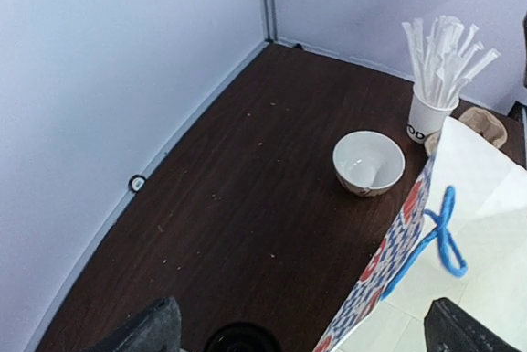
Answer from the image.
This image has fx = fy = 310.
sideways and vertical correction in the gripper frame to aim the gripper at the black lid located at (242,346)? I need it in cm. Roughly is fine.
It's 6 cm to the left and 20 cm down in the gripper's frame.
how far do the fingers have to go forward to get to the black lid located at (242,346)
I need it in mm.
106 mm in the pointing direction.
